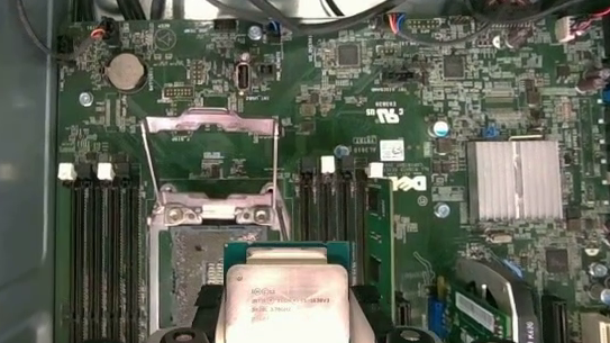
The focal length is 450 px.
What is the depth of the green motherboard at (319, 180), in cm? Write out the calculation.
Actual span ≈ 29.5 cm
Edges: (59, 187), (604, 173)
Span in the image = sqrt((604 - 59)^2 + (187 - 173)^2) = 545 px
Distance from the camera = focal length * actual span / span in the image = 450 * 29.5 / 545 = 24.4 cm
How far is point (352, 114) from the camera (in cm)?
24.5
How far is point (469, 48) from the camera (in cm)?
24.6
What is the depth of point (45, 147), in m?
0.239
